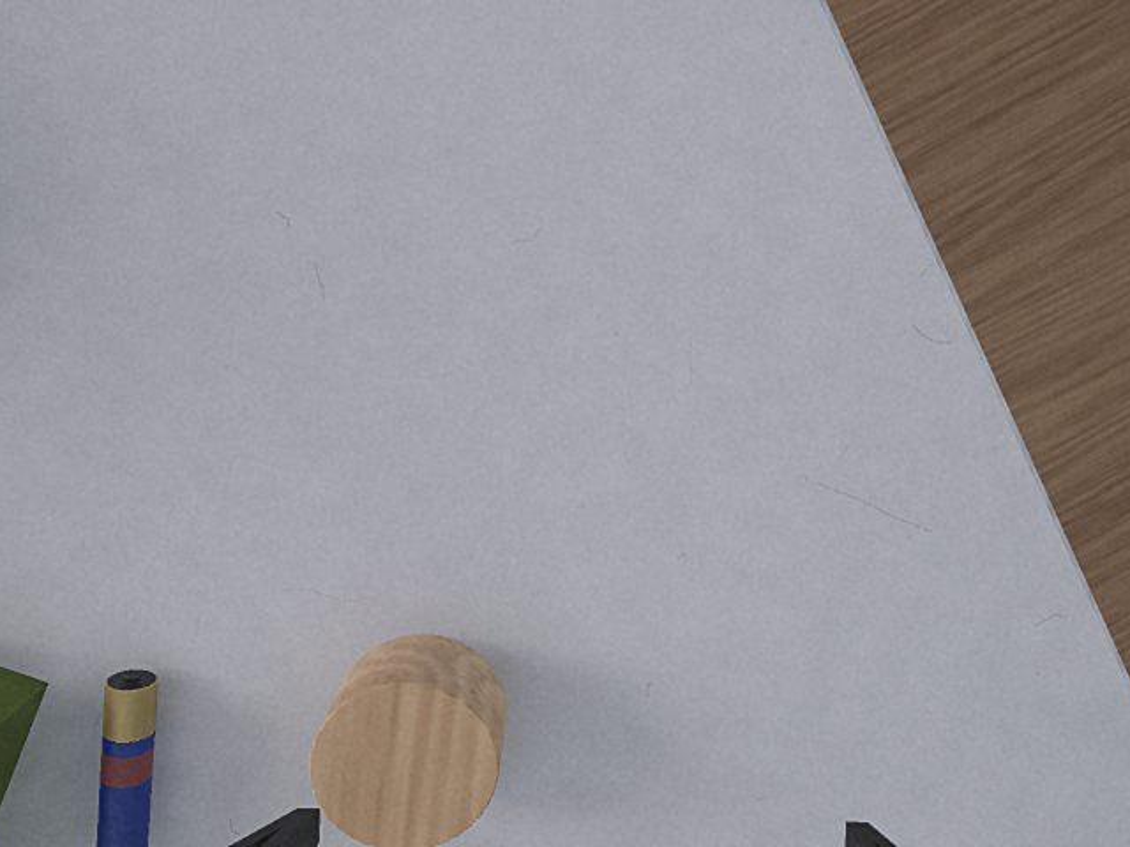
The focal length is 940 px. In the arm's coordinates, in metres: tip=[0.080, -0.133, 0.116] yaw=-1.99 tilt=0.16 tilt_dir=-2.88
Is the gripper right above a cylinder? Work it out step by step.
Cylinder: pixel (410, 743)
Where the gripper would land: (579, 599)
Gap right in the picture ~ -0.036 m
Gap up in the picture ~ -0.022 m
Picture right, in the arm's axes = (cos(yaw), sin(yaw)) = (cos(-1.99), sin(-1.99)) = (-0.407, -0.913)
Picture up, in the arm's axes = (-sin(yaw), cos(yaw)) = (0.913, -0.407)
Move = gap right * picture right + gap up * picture up = -0.036 * (-0.407, -0.913) + (-0.022) * (0.913, -0.407) = (-0.005, 0.042) m
Target = tip + move = (0.080, -0.133) + (-0.005, 0.042) = (0.075, -0.091) m
Length of the move = sqrt((-0.005)**2 + 0.042**2) = 0.042 m
Lined up (within 0.02 m)? 0.042 >= 0.02, so no
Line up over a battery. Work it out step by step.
Battery: pixel (128, 759)
Where the gripper would land: (579, 599)
Gap right in the picture ~ -0.100 m
Gap up in the picture ~ -0.033 m
Picture right, in the arm's axes = (cos(yaw), sin(yaw)) = (cos(-1.99), sin(-1.99)) = (-0.407, -0.913)
Picture up, in the arm's axes = (-sin(yaw), cos(yaw)) = (0.913, -0.407)
Move = gap right * picture right + gap up * picture up = -0.100 * (-0.407, -0.913) + (-0.033) * (0.913, -0.407) = (0.011, 0.105) m
Target = tip + move = (0.080, -0.133) + (0.011, 0.105) = (0.091, -0.028) m
Length of the move = sqrt(0.011**2 + 0.105**2) = 0.106 m
Already lined up (within 0.02 m)? 0.106 >= 0.02, so no
